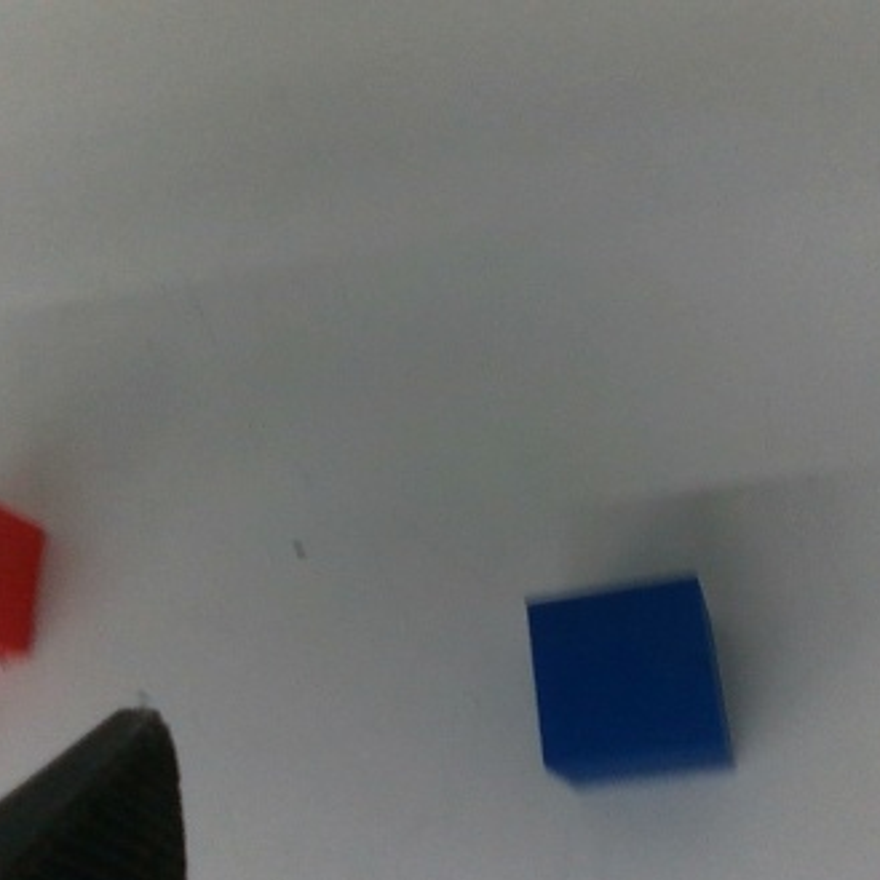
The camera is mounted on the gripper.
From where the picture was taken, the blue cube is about 13 inches away.
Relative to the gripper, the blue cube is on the right.
